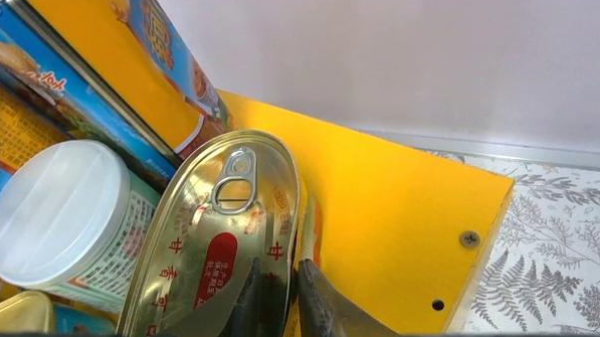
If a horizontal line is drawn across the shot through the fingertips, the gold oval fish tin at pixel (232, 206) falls above it.
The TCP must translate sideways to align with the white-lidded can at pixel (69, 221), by 8.4 centimetres to the left.
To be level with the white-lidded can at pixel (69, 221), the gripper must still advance 1.7 centimetres.
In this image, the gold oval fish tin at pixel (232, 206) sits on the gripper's left.
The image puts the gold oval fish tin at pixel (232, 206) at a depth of 16.4 centimetres.
